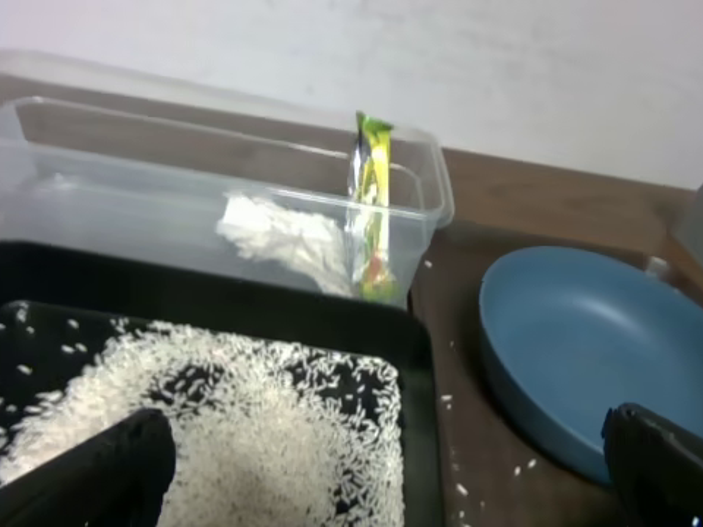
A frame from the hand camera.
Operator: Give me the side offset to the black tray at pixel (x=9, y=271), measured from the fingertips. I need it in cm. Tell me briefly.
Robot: 22.0cm left.
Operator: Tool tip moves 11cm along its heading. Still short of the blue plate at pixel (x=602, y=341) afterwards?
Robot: Yep
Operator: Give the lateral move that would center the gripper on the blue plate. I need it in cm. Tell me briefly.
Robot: Looks like 17.0cm right.
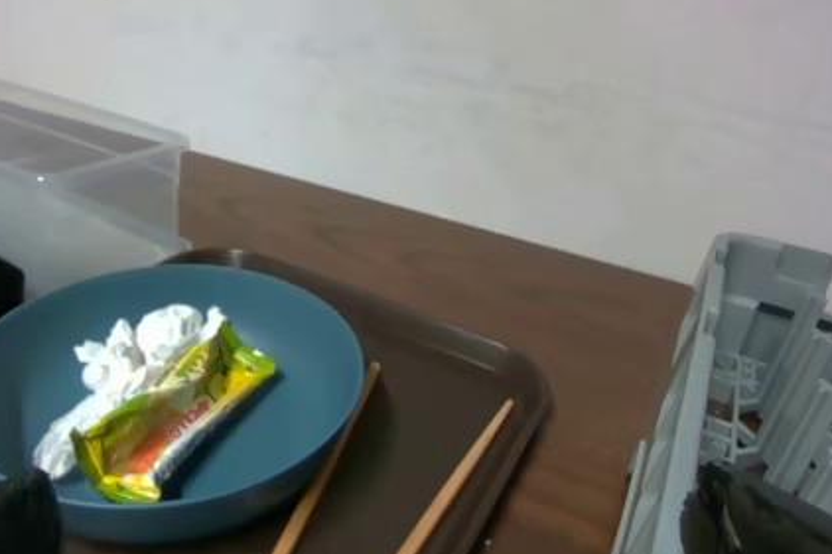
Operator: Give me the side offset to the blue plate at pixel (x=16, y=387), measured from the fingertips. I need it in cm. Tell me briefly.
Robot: 18.5cm left.
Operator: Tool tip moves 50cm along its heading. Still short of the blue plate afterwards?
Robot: Nope
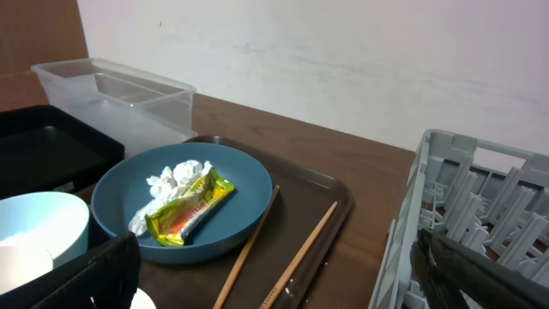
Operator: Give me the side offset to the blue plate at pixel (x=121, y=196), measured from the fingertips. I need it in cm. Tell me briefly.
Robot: 18.5cm left.
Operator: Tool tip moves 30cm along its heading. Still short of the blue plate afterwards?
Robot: Nope
